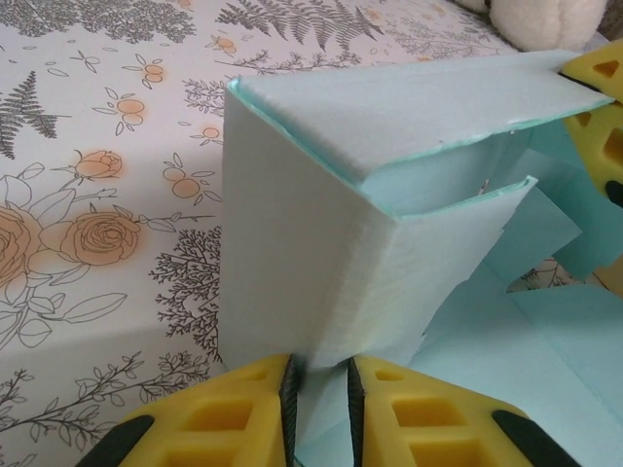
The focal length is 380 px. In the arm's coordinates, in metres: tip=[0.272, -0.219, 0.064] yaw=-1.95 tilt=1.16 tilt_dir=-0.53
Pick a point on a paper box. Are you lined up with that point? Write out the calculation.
Paper box: pixel (360, 214)
Where the gripper would land, going straight down: (322, 372)
Gap right in the image ~ -0.010 m (as if seen from straight overhead; perspective puts the point's pixel right of the landing spot)
Gap up in the image ~ 0.008 m
Image right, in the arm's axes = (cos(yaw), sin(yaw)) = (cos(-1.95), sin(-1.95)) = (-0.370, -0.929)
Image up, in the arm's axes = (-sin(yaw), cos(yaw)) = (0.929, -0.370)
Move = gap right * image right + gap up * image up = -0.010 * (-0.370, -0.929) + 0.008 * (0.929, -0.370) = (0.011, 0.006) m
New position = tip + move = (0.272, -0.219) + (0.011, 0.006) = (0.283, -0.213) m
Distance to move = sqrt(0.011**2 + 0.006**2) = 0.013 m
Lined up (within 0.02 m)? 0.013 < 0.02, so yes
